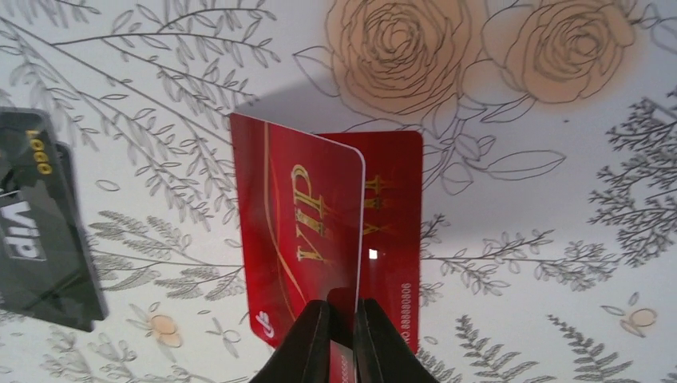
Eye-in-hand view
**Question:** The distance from the gripper fingertips to the black card @ [48, 285] is what?
**Answer:** 129 millimeters

**Question:** What advance is still needed to bring the fingertips level with the red card @ [391, 149]?
**Answer:** 23 millimeters

**Question:** Tell me the sideways offset of the red card @ [391, 149] relative to the end effector.
**Answer:** right by 12 millimeters

**Question:** Which way, up or down in the wrist camera picture, should the jaws move so they point straight at the red card @ [391, 149]?
**Answer:** up

